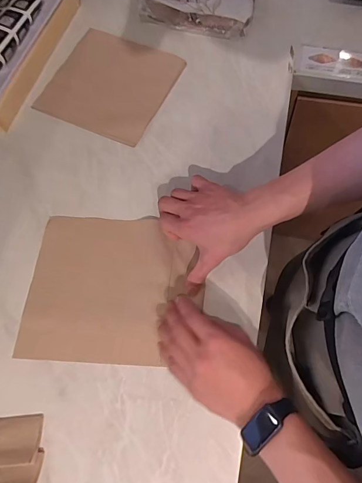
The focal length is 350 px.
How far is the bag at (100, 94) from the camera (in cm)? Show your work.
Endpoints: (33, 107), (186, 63)
Physical span ≈ 28.1 cm
Span in pixels = √((186 − 33)² + (107 − 63)²) = 159 px
Depth = focal length × physical span ÷ span in pixels = 350 × 28.1 ÷ 159 = 61.9 cm
